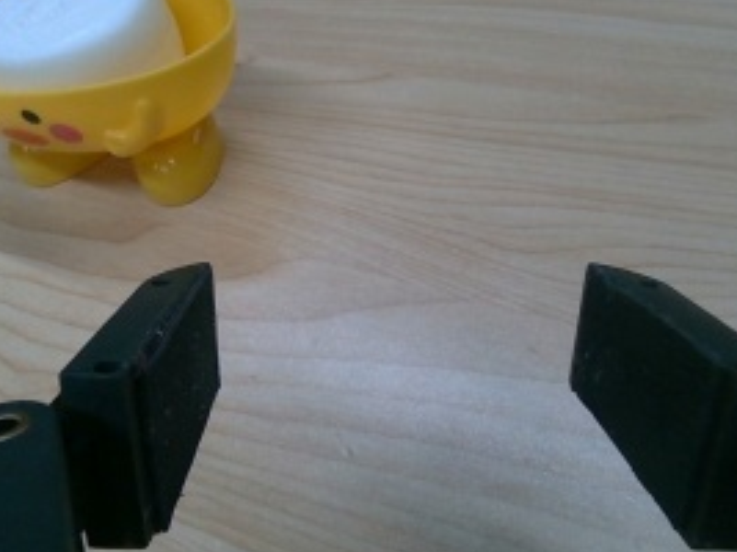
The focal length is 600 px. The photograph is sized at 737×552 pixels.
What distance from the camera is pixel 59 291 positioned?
19.8cm

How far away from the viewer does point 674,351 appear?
0.080 metres

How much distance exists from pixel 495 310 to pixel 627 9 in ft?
0.525

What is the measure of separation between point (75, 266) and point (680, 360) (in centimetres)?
18.9

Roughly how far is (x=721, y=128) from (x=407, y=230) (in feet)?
0.365

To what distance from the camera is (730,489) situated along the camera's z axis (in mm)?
74

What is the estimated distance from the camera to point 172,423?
0.262ft

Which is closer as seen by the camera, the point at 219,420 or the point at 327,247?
the point at 219,420

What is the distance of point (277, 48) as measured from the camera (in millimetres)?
268

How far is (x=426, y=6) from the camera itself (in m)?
0.272

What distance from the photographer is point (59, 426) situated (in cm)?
6.6

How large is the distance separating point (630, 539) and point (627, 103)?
0.494 ft

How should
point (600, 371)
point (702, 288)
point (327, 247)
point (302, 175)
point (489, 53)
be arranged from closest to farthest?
point (600, 371) < point (702, 288) < point (327, 247) < point (302, 175) < point (489, 53)

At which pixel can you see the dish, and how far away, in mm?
[111,106], 173 mm

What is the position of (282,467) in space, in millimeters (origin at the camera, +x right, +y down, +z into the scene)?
(-22, 49, 152)

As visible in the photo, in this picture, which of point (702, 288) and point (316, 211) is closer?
point (702, 288)

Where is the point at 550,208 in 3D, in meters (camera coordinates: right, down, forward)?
(0.057, -0.021, 0.192)

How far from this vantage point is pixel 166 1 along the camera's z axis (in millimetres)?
197
